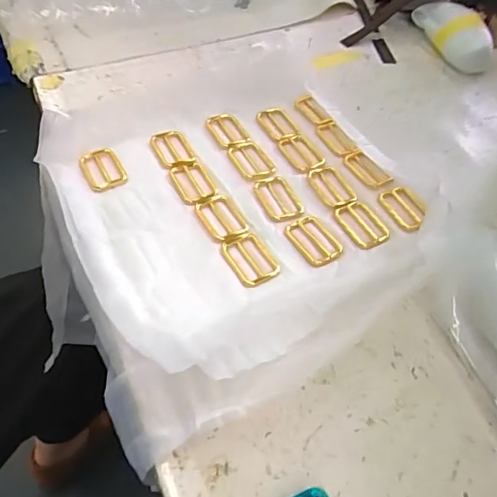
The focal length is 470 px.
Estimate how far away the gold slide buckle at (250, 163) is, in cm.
41.2
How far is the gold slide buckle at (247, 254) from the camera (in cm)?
34.7
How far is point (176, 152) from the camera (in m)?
0.41
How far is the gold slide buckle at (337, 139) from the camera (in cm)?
43.9
